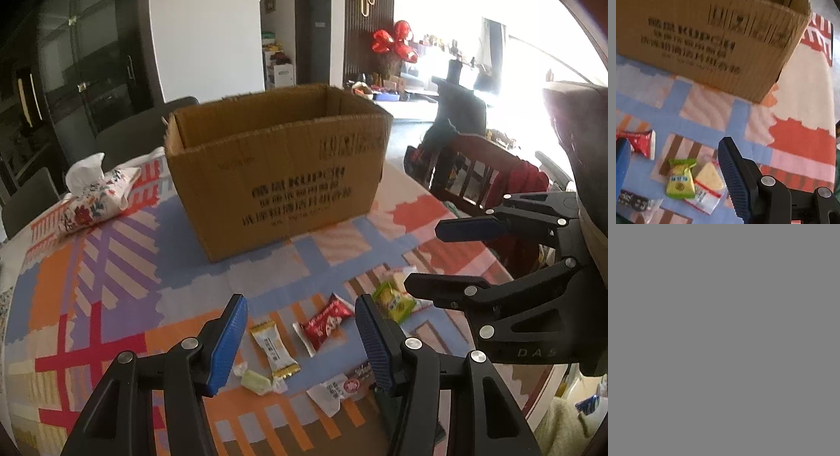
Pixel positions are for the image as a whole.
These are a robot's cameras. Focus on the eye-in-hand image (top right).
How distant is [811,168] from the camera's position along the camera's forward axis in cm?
25.7

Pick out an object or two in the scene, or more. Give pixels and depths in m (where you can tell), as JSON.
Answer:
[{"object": "red packet", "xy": [631, 140]}, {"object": "green packet", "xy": [680, 178], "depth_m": 0.201}, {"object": "yellow wedge", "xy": [709, 181], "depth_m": 0.212}, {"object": "open cardboard box", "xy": [704, 24], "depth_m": 0.193}]

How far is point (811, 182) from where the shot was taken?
0.248 m

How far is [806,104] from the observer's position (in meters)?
0.311

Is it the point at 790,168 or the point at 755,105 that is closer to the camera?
the point at 790,168

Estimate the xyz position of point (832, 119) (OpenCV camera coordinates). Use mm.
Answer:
(178, 17, 310)

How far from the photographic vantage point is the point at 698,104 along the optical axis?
266 millimetres

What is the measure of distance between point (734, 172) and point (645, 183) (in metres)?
0.152

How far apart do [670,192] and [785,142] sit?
0.518 ft

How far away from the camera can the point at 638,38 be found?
232 mm

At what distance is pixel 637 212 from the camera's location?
0.600 ft

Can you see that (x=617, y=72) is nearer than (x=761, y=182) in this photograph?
No

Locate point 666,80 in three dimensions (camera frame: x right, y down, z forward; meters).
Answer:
(-0.085, -0.043, 0.273)

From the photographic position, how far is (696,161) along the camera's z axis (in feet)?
0.722

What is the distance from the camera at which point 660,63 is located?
267 millimetres

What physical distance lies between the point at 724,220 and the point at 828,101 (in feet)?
0.829

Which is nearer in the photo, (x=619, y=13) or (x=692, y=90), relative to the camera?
(x=619, y=13)
